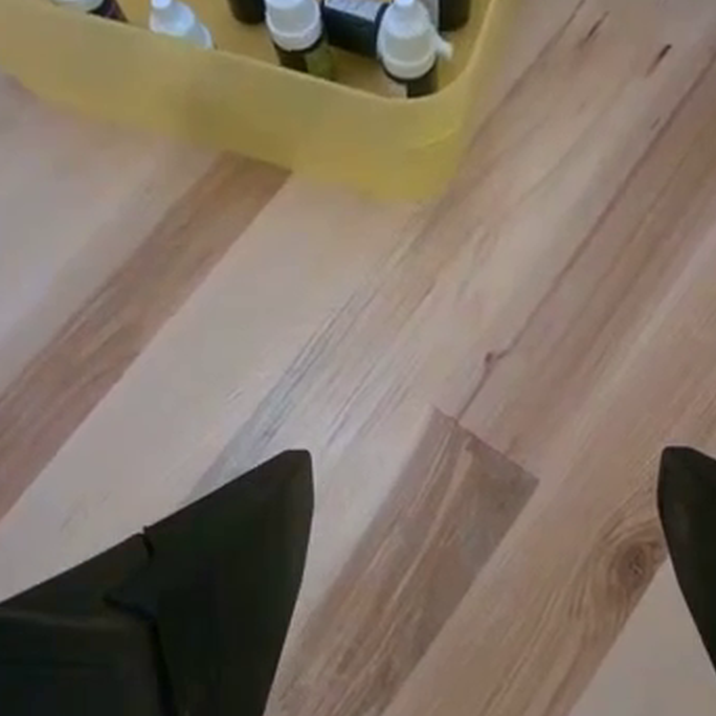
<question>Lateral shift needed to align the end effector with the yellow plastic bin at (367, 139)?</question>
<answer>left: 2.9 centimetres</answer>
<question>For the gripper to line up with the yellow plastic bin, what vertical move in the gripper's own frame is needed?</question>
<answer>up: 4.9 centimetres</answer>
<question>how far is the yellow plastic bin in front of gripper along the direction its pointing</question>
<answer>11.5 centimetres</answer>
